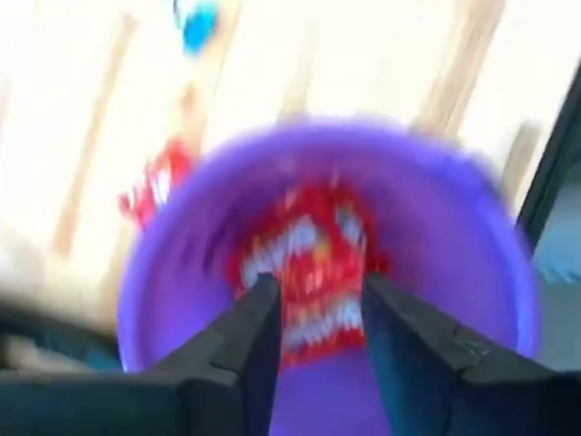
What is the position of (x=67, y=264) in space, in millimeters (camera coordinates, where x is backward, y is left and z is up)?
(-285, 164, -34)

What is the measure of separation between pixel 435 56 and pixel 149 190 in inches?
8.64

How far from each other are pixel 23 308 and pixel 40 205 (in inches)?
2.99

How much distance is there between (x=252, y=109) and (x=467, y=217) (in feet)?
0.546

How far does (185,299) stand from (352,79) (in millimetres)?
182

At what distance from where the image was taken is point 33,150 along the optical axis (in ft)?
0.898

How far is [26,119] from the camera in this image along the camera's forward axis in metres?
0.271

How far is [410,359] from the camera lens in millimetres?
73

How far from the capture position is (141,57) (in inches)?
10.50

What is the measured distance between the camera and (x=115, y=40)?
26.5cm

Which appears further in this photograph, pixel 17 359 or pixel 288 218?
pixel 17 359

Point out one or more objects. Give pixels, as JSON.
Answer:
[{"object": "red packet", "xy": [308, 273]}, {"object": "purple bucket", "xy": [441, 230]}]

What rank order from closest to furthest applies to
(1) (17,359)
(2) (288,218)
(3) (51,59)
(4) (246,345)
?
1. (4) (246,345)
2. (2) (288,218)
3. (3) (51,59)
4. (1) (17,359)

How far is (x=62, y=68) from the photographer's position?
26.7 centimetres

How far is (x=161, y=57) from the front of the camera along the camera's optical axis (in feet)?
0.876

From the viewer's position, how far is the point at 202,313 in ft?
0.686

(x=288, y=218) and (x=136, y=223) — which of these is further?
(x=136, y=223)

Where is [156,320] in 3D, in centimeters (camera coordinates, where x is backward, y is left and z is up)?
(-16.8, 5.8, -4.4)
